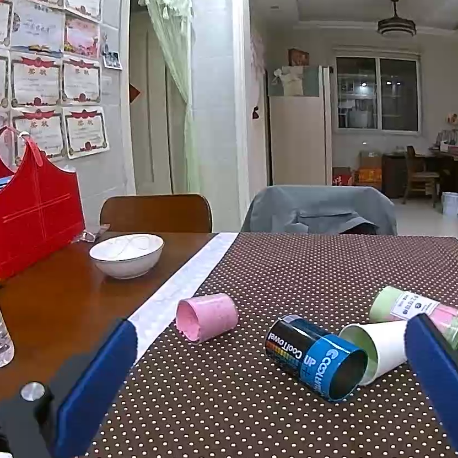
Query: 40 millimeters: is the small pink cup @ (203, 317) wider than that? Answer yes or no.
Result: yes
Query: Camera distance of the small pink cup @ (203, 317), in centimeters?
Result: 44 centimeters
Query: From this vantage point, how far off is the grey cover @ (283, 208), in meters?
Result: 1.15 meters
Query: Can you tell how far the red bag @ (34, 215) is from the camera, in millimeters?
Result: 750 millimeters
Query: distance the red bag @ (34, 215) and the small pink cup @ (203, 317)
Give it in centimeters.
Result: 64 centimeters
